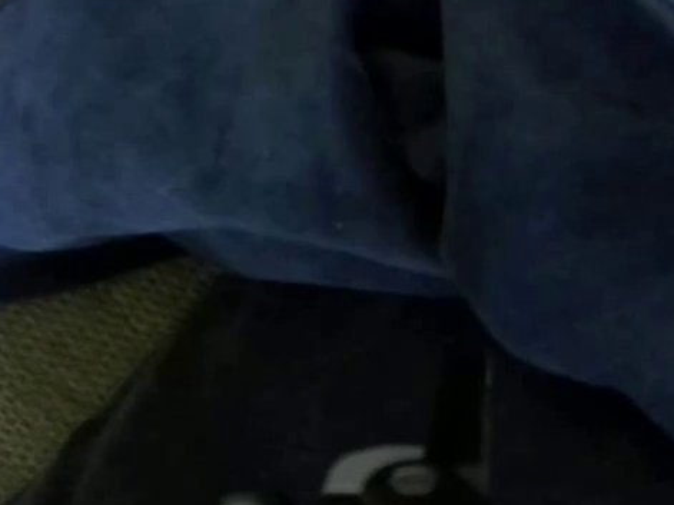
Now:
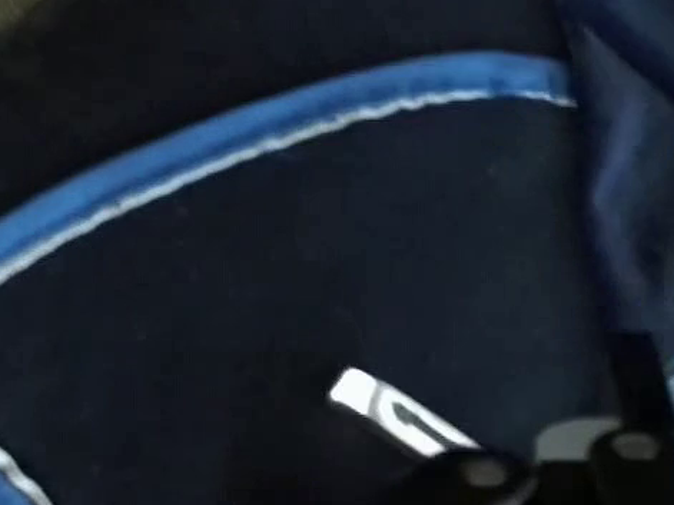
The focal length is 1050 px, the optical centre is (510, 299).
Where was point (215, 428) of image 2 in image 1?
out of view
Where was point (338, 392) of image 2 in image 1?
out of view
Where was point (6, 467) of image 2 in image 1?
out of view
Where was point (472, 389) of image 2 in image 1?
out of view
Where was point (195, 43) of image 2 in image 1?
out of view
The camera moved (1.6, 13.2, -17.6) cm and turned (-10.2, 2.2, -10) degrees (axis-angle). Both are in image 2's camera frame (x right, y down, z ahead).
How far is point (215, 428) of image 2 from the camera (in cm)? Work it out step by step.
In image 1: out of view, so can't triangulate
Depth ≈ 33.5 cm
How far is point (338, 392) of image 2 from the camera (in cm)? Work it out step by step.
In image 1: out of view, so can't triangulate
Depth ≈ 32.7 cm
